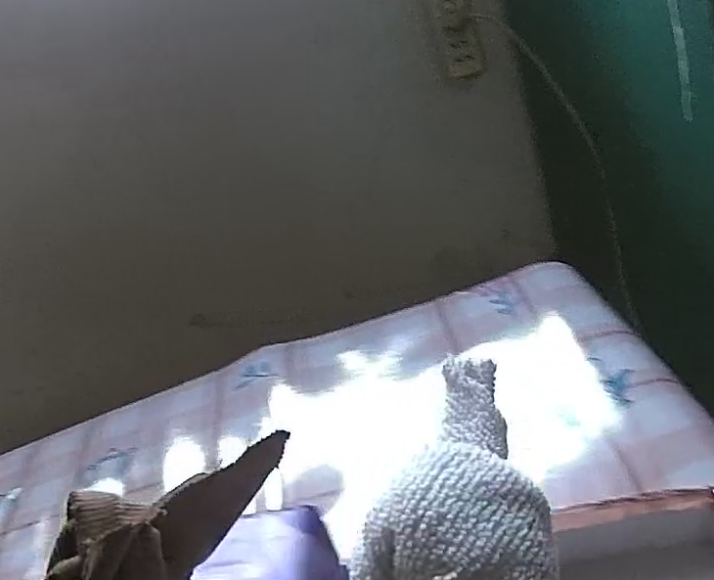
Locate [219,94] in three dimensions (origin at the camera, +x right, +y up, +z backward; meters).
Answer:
(-0.219, 0.313, -1.110)

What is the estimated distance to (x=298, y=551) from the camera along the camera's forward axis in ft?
1.056

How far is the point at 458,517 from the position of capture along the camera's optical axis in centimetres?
12.1

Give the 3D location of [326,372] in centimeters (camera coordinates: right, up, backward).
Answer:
(-2.5, -6.5, -57.9)

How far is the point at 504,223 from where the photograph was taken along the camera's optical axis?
4.171 feet

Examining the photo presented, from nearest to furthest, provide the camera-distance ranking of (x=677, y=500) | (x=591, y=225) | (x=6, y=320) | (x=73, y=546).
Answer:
(x=73, y=546) → (x=677, y=500) → (x=591, y=225) → (x=6, y=320)

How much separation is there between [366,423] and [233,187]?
0.743 m

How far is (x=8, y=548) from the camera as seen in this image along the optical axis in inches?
20.05

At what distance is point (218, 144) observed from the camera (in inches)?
44.80

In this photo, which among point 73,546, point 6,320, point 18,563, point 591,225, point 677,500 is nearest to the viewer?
point 73,546

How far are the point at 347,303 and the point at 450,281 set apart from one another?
0.613 feet

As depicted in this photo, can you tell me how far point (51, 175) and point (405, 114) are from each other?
576 millimetres

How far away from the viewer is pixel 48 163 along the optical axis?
3.589 ft

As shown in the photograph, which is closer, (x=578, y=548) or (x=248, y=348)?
(x=578, y=548)

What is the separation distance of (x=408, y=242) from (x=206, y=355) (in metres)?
0.400

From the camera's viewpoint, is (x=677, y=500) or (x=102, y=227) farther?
(x=102, y=227)

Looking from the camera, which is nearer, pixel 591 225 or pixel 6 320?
pixel 591 225

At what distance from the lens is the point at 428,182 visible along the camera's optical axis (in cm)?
122.0

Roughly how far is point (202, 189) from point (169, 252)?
0.391 feet

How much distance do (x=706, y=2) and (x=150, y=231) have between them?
0.892 metres

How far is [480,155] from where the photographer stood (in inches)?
47.76

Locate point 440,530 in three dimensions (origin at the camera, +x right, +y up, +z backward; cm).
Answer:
(1.4, -4.1, -12.0)

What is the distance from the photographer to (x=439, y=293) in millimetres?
1299
